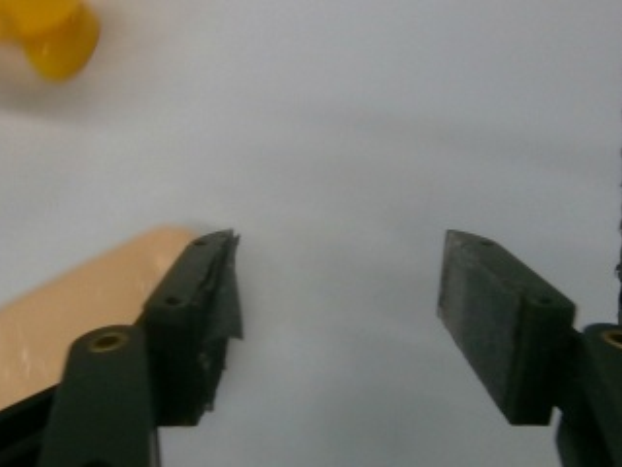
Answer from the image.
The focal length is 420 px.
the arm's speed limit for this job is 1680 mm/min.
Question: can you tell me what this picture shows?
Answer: two dark gripper fingers are open over a pale surface, with a smooth tan object by the left finger and a blurry yellow thing in the top left corner.

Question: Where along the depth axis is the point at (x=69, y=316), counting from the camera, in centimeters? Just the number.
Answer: 17.2

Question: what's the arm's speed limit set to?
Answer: it's set to 1680 mm/min.

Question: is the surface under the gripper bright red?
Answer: no, it's whitish grey

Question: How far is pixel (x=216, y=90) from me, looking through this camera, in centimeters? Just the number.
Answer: 20.3

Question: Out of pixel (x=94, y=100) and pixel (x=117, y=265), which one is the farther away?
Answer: pixel (x=94, y=100)

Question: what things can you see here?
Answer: gripper fingers, a tan object, a yellow object, white surface

